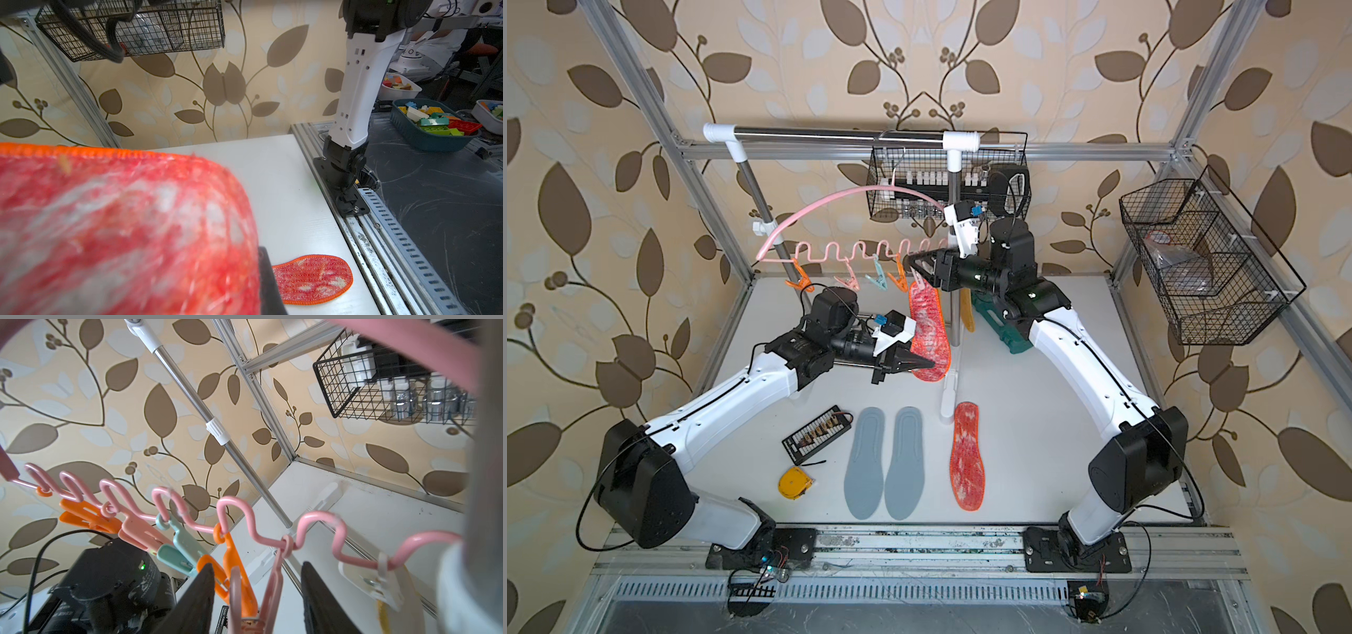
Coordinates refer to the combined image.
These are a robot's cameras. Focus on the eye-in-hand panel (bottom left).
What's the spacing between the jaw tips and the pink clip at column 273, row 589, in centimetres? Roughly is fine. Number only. 1
